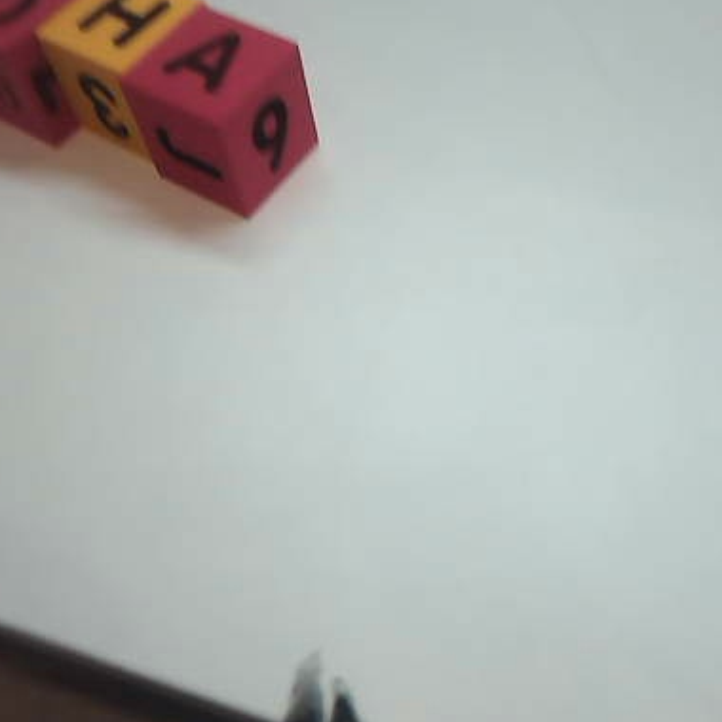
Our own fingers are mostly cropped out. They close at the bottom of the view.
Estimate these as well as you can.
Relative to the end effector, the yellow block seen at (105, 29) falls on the left.
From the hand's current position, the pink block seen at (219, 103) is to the left.
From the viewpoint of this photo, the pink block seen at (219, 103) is 322 mm away.
